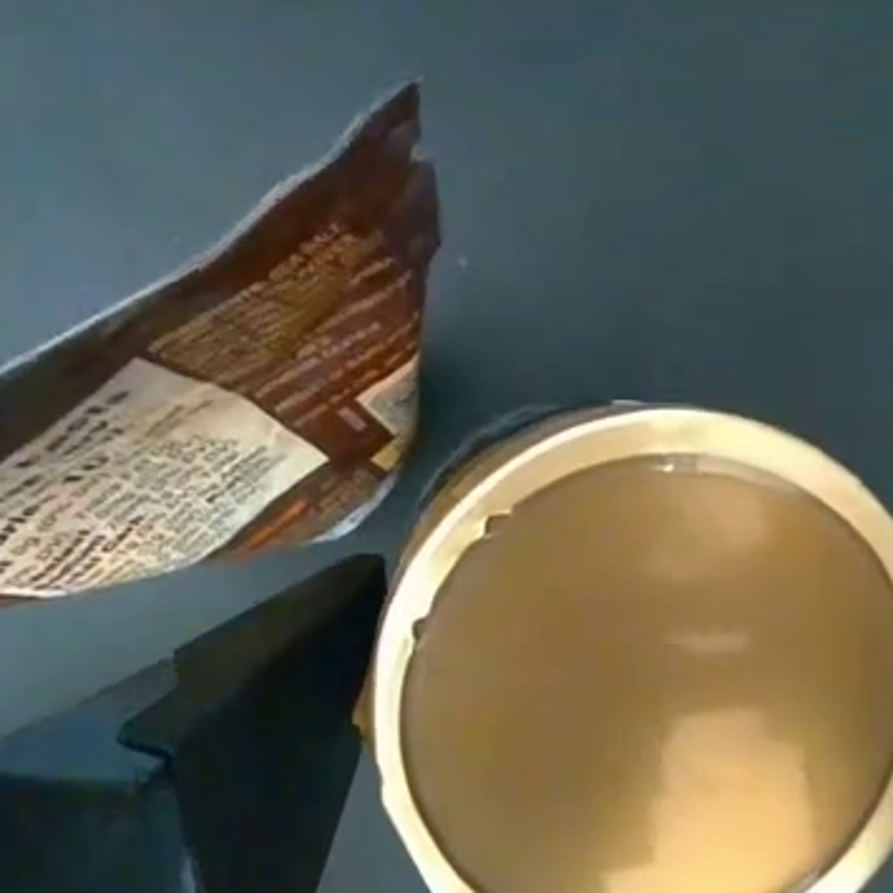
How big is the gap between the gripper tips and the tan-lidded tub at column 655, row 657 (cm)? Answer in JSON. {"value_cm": 2.9}
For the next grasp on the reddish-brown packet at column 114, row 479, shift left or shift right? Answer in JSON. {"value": "left"}
